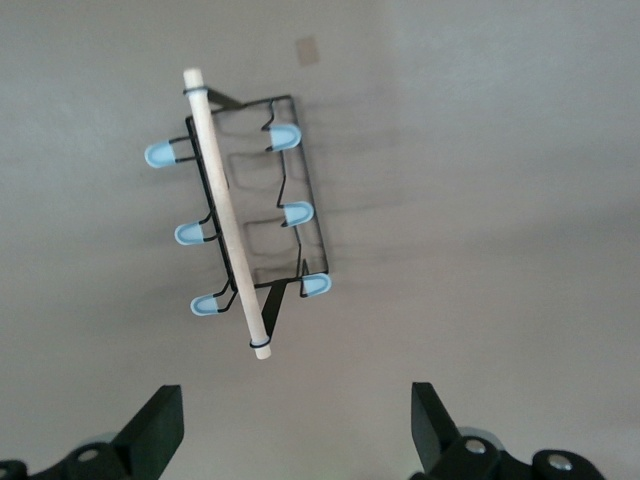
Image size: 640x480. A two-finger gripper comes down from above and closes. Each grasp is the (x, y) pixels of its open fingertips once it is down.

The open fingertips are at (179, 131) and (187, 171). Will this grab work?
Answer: Yes

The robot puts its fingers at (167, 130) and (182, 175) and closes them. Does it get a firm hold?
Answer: Yes

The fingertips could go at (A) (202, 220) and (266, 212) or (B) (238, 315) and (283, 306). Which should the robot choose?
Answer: A

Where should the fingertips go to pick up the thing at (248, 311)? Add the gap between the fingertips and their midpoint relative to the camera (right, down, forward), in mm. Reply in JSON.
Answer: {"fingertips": [[216, 225], [254, 219]], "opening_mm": 34, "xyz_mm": [-76, -19, 339]}

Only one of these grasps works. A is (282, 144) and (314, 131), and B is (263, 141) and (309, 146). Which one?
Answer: B

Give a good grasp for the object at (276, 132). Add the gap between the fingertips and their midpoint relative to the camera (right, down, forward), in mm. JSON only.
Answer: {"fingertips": [[286, 114], [287, 161]], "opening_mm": 42, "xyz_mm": [-34, -98, 360]}

